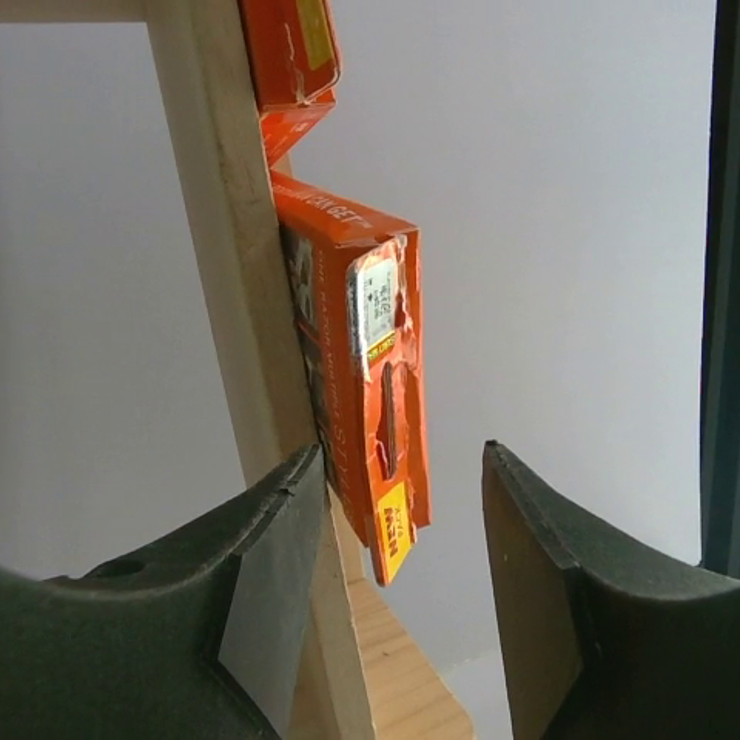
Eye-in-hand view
### So is the shelf board at (x=239, y=309) left of the fingers, or right of them?
left

### Tell me the along-axis distance from the gripper's tips to the shelf board at (x=239, y=309).
0.066 meters

